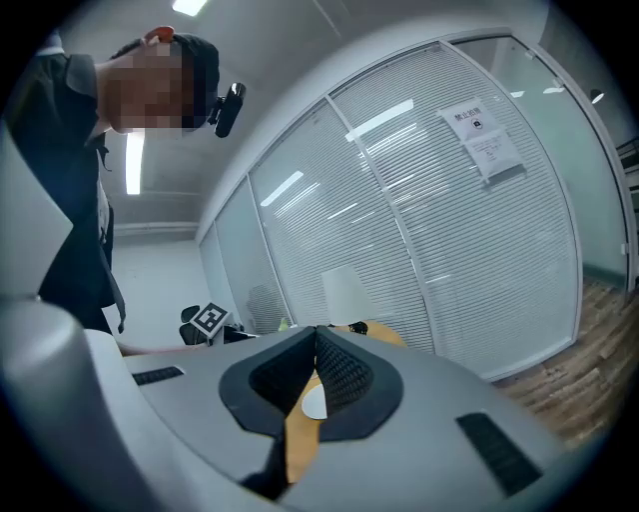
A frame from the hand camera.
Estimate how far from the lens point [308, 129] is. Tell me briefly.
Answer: About 1016 mm from the camera.
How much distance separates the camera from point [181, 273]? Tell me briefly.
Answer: Depth: 2211 mm.
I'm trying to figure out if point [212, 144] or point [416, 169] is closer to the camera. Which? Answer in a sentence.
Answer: Point [416, 169] is closer to the camera.
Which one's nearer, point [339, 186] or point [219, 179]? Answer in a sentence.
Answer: That's point [339, 186].
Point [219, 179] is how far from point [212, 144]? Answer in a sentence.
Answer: They're about 656 mm apart.
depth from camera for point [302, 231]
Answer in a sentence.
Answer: It's about 1145 mm away.
